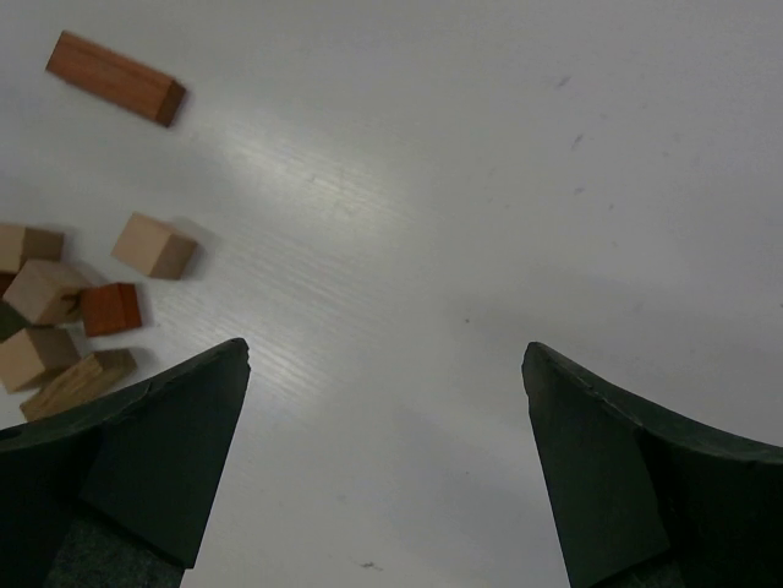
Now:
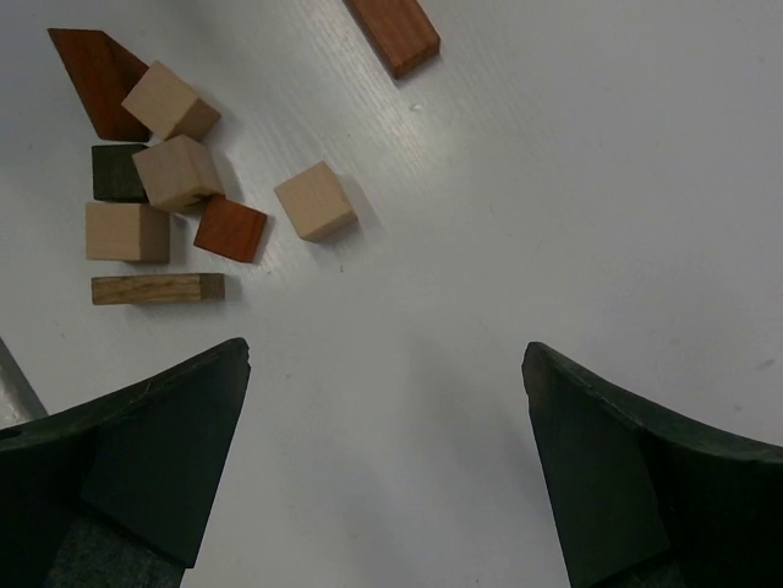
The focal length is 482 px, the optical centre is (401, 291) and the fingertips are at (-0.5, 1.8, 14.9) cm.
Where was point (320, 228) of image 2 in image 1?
[158, 262]
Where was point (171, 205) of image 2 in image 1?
[52, 316]
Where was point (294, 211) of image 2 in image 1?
[132, 260]
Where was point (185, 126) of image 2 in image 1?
[31, 253]
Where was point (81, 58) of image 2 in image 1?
out of view
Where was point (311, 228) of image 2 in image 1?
[150, 265]
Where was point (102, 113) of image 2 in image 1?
out of view
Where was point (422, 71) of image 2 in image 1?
[182, 109]
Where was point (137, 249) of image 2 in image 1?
[40, 362]
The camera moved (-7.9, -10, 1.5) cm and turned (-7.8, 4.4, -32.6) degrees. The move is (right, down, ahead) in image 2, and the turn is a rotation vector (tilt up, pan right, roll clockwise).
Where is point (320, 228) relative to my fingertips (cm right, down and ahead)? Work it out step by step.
Same point in image 1: (158, 262)
Lens distortion: small
With the camera's turn undone = (158, 262) rotated by (7.8, -4.4, 32.6) degrees = (179, 48)
Parallax in y = 48 - 228 = -180 px
Pixels from centre = 48 - 291 = -243 px
Depth = (focal length * move down - pixels from centre * move ahead) / parallax = (482 * (-10) - (-243) * 1.5) / (-180) = (-4820 - (-364.5)) / (-180) = -4455.5 / (-180) = 24.8 cm
Right of the camera = (x - centre x) * depth / focal length = (320 - 401) * 24.8 / 482 = -4.2 cm
Down from the camera = (y - centre y) * depth / focal length = (228 - 291) * 24.8 / 482 = -3.2 cm
Offset = (right, down, depth) - fingertips = (-4.2, -3.2, 24.8) - (-0.5, 1.8, 14.9) = (-3.7, -5.0, 9.9) cm
Between the fingers? no
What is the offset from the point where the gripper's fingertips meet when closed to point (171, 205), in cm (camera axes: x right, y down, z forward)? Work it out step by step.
Same point in image 1: (52, 316)
Lens distortion: small
With the camera's turn undone = (52, 316) rotated by (7.8, -4.4, 32.6) degrees = (47, 32)
Parallax in y = 32 - 205 = -173 px
Pixels from centre = 32 - 291 = -259 px
Depth = (focal length * move down - pixels from centre * move ahead) / parallax = (482 * (-10) - (-259) * 1.5) / (-173) = (-4820 - (-388.5)) / (-173) = -4431.5 / (-173) = 25.6 cm
Right of the camera = (x - centre x) * depth / focal length = (171 - 401) * 25.6 / 482 = -12.2 cm
Down from the camera = (y - centre y) * depth / focal length = (205 - 291) * 25.6 / 482 = -4.6 cm
Offset = (right, down, depth) - fingertips = (-12.2, -4.6, 25.6) - (-0.5, 1.8, 14.9) = (-11.7, -6.4, 10.7) cm
Between the fingers? no
